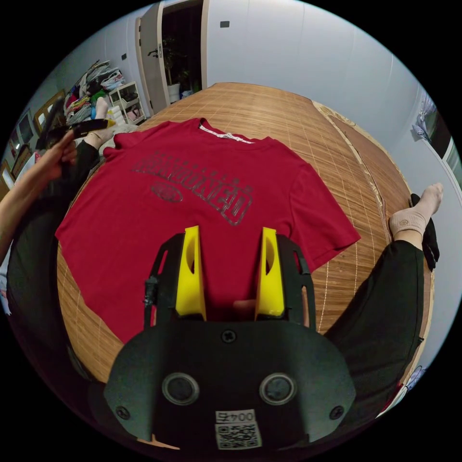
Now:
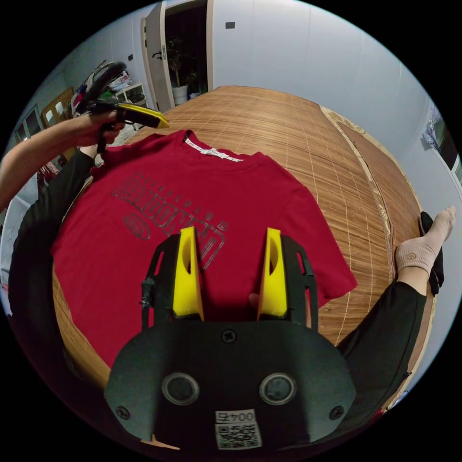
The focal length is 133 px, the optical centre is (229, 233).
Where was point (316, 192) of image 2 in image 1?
[317, 168]
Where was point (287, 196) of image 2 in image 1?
[296, 169]
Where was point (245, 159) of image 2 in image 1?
[257, 142]
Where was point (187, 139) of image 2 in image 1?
[201, 126]
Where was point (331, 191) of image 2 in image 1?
[329, 169]
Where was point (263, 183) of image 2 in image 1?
[275, 159]
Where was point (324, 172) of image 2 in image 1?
[321, 154]
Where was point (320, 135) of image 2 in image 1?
[315, 126]
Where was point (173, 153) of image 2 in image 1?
[190, 137]
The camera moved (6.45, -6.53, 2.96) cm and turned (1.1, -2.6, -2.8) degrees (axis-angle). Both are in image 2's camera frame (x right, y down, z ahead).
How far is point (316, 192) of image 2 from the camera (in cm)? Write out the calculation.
In image 1: (317, 168)
Lens distortion: too large to triangulate
Depth by eye ≈ 25.4 cm
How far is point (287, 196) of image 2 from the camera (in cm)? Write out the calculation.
In image 1: (296, 169)
Lens distortion: too large to triangulate
Depth by eye ≈ 23.8 cm
